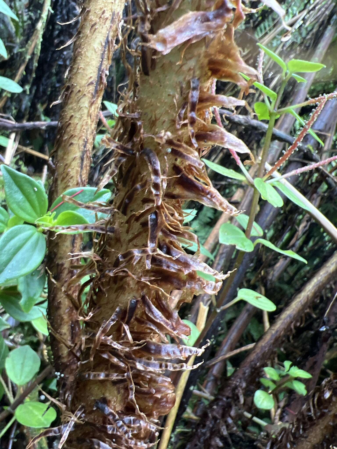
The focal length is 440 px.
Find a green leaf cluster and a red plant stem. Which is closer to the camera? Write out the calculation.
Green leaf cluster: pixel (280, 384), depth: about 38.2 cm
Red plant stem: pixel (298, 138), depth: about 27.0 cm
Compare the depths: 27.0 < 38.2
Answer: red plant stem
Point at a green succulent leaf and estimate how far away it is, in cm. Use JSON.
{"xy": [83, 199], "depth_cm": 23.6}
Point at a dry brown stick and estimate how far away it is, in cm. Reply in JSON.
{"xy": [230, 354], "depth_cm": 39.4}
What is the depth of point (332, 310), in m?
0.403
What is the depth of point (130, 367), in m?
0.194
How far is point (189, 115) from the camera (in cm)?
17.6
